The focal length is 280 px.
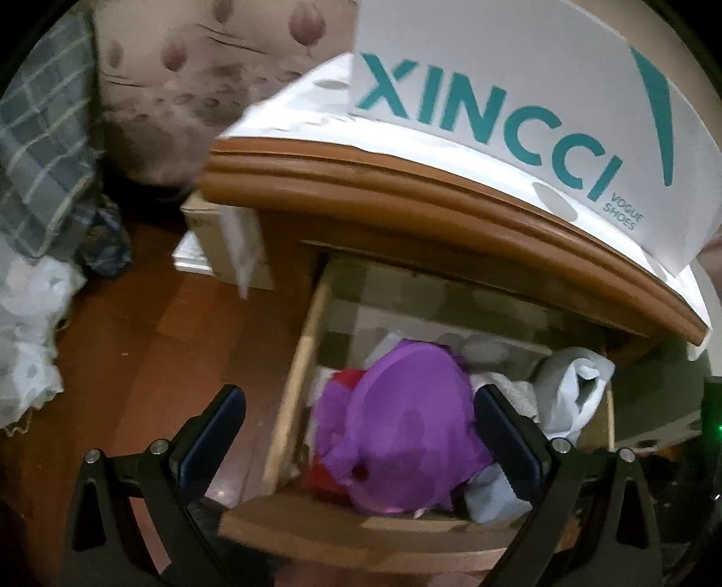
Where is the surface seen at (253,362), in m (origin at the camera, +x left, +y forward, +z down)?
(0.224, 0.551, 0.116)

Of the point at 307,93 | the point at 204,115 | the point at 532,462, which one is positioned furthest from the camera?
the point at 204,115

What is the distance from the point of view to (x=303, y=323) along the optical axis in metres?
0.305

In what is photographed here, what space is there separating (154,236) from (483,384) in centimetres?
98.1

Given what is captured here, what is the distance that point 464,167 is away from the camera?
11.9 cm

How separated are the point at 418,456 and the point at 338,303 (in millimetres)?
208

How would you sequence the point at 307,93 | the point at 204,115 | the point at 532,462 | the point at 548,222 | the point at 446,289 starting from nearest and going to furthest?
the point at 532,462
the point at 548,222
the point at 307,93
the point at 446,289
the point at 204,115

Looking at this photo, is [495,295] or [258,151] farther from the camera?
[495,295]

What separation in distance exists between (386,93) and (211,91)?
0.500 meters

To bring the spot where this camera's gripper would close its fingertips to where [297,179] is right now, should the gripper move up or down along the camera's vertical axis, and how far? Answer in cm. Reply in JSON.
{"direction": "up", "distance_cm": 9.5}

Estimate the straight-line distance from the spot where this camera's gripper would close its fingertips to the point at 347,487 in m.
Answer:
0.084

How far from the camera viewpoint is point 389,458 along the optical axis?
0.518ft

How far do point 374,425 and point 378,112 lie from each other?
0.188 metres

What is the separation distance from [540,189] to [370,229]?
0.106 m

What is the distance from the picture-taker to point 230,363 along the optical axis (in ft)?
1.779

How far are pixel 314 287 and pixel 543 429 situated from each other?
9.96 inches

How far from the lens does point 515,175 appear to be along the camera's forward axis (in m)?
0.124

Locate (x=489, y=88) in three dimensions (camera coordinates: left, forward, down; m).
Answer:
(-0.066, 0.097, -0.111)

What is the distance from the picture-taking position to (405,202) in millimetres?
118

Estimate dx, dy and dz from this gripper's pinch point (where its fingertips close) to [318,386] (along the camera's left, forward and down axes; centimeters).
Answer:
(4.3, 15.0, 4.8)

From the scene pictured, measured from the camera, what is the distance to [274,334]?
589 millimetres

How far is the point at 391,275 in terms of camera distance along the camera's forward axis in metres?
0.362

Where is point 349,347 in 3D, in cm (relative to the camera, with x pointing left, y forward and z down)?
(1.1, 30.7, 4.4)

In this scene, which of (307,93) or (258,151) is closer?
(258,151)

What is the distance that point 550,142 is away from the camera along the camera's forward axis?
0.106 m

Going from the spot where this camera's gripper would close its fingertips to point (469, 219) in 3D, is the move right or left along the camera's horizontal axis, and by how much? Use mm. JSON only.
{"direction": "right", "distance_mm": 51}

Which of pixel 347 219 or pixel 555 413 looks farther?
pixel 555 413
